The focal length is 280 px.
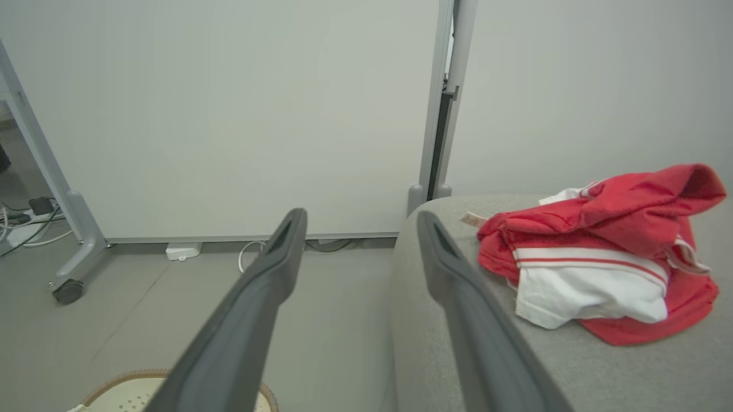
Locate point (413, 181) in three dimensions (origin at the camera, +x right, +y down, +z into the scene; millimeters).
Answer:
(135, -65, 770)

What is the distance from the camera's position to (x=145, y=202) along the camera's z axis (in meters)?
0.761

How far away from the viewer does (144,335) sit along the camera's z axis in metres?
0.628

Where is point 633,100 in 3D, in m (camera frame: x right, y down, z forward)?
(0.674, -0.260, 0.664)

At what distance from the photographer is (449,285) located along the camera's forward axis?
7.8cm

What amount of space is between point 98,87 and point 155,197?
28.9cm

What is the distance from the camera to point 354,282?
782 millimetres

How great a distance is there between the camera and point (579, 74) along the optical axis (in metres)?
0.632

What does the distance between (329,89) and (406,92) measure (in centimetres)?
17.9

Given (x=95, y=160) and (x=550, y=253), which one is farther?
(x=95, y=160)

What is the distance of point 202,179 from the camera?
735 millimetres

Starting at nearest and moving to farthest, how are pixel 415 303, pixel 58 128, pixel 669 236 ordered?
pixel 669 236 < pixel 415 303 < pixel 58 128

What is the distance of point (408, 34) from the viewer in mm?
588

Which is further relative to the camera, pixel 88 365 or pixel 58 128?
pixel 58 128

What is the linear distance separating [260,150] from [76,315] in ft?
2.041

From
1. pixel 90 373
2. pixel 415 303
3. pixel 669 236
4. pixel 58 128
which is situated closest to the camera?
pixel 669 236

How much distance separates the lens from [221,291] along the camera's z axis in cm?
74.6

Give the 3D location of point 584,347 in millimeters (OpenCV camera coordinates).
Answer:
(191, 123, 233)

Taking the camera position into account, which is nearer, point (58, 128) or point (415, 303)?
point (415, 303)

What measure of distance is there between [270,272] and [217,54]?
2.231 feet

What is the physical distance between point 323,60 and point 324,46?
0.029m

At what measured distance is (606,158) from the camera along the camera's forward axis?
74.6cm

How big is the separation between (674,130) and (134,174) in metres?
1.442
